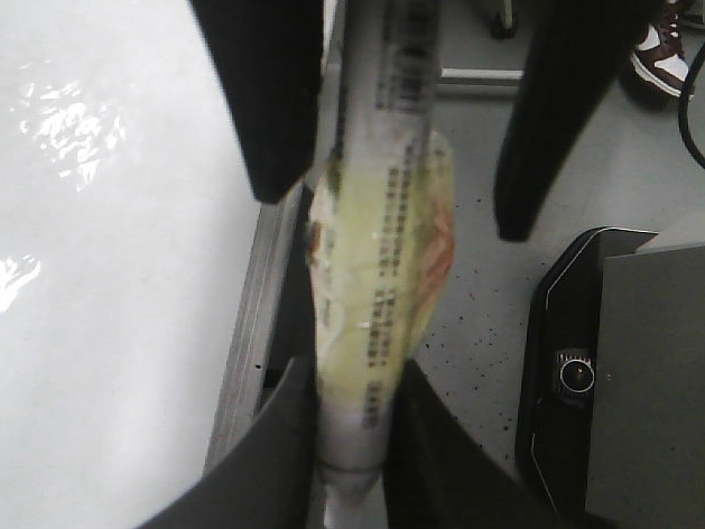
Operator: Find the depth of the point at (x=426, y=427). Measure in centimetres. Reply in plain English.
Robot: The z-distance from the camera to the point at (x=426, y=427) is 8.6 centimetres.
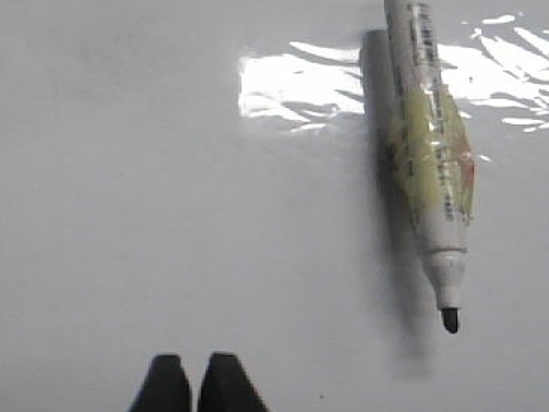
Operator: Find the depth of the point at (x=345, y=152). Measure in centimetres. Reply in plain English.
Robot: The z-distance from the camera to the point at (x=345, y=152) is 27.8 centimetres.
